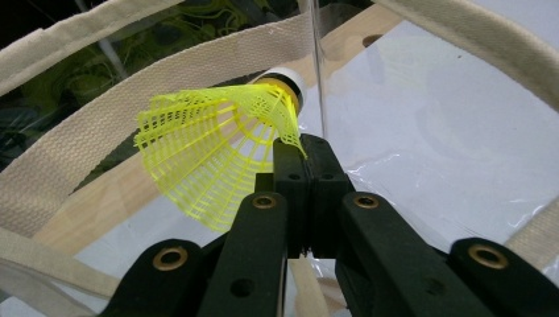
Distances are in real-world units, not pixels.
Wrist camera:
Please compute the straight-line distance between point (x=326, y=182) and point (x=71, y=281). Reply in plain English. Point (x=326, y=182) and point (x=71, y=281) are 0.106 metres apart.
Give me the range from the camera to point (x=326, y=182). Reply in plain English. From where the picture was taken, point (x=326, y=182) is about 0.084 metres away.
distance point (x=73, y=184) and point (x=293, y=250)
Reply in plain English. Measured point to point, point (x=73, y=184) and point (x=293, y=250) are 0.111 metres apart.
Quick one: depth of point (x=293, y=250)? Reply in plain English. Seen from the camera, point (x=293, y=250) lies at a depth of 0.087 metres.
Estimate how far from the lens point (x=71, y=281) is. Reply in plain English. The camera is separated from point (x=71, y=281) by 0.110 metres.
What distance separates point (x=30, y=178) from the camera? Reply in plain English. The depth of point (x=30, y=178) is 0.118 metres.
